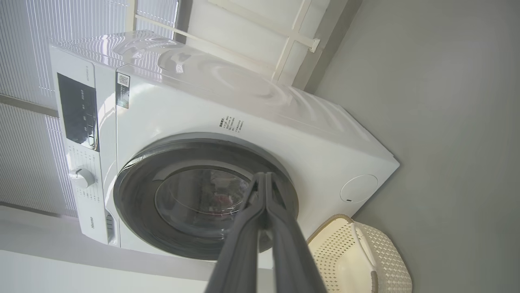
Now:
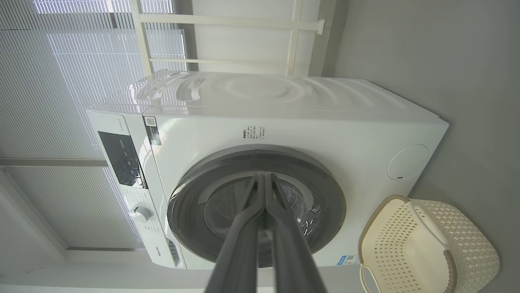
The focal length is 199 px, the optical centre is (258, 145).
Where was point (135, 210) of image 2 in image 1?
[78, 171]
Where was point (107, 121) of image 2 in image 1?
[73, 65]
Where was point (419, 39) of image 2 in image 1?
[395, 84]
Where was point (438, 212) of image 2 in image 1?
[373, 237]
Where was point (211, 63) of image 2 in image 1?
[200, 41]
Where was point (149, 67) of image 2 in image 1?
[132, 23]
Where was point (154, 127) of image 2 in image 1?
[125, 88]
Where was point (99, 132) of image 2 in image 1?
[58, 75]
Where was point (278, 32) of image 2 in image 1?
[275, 35]
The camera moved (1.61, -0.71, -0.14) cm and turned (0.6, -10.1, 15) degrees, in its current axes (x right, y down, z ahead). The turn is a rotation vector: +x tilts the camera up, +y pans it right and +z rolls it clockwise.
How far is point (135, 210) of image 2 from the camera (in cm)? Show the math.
Match in image 1: (78, 171)
Lens distortion: too large to triangulate
Depth by eye: about 53.7 cm
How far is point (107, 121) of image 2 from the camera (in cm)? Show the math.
Match in image 1: (73, 65)
Lens distortion: too large to triangulate
Depth by eye: about 41.5 cm
